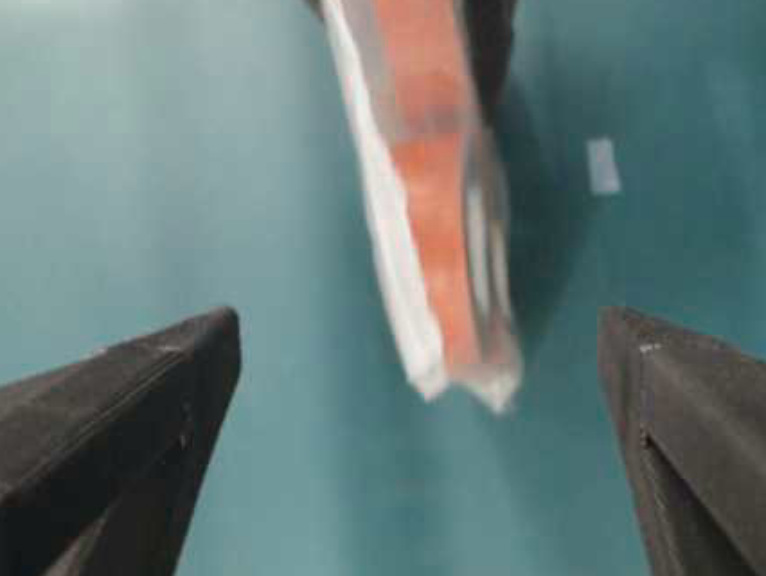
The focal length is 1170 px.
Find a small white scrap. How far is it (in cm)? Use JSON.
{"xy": [605, 166], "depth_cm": 39.0}
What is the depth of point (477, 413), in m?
0.385
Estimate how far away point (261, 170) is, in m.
0.408
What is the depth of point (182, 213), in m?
0.410
